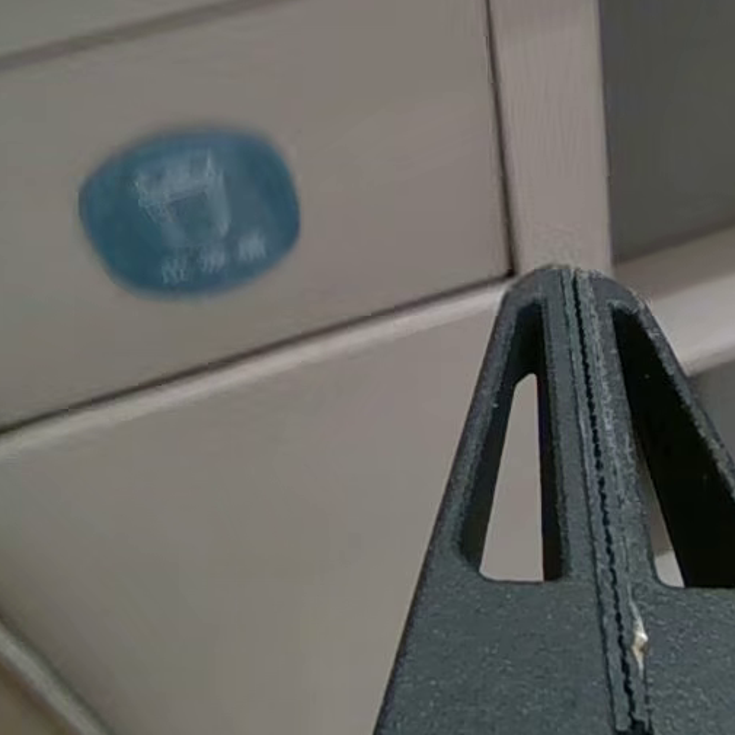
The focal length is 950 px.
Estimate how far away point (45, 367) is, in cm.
48.3
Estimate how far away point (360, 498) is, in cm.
60.3
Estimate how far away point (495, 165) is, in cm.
48.9
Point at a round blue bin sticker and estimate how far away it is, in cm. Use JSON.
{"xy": [187, 198], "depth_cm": 44.5}
